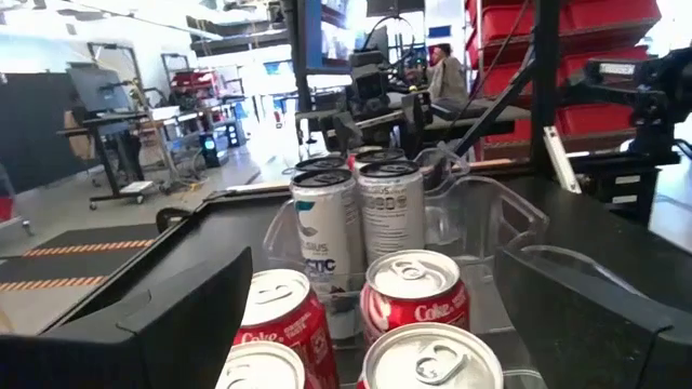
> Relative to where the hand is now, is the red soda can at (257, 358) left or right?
left
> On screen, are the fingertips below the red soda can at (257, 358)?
no
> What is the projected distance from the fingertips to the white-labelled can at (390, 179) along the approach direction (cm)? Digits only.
18
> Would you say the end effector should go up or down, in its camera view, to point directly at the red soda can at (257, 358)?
down
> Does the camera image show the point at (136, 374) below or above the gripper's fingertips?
below
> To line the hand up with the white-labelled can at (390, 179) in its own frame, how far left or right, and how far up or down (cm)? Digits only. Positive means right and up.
2, -3
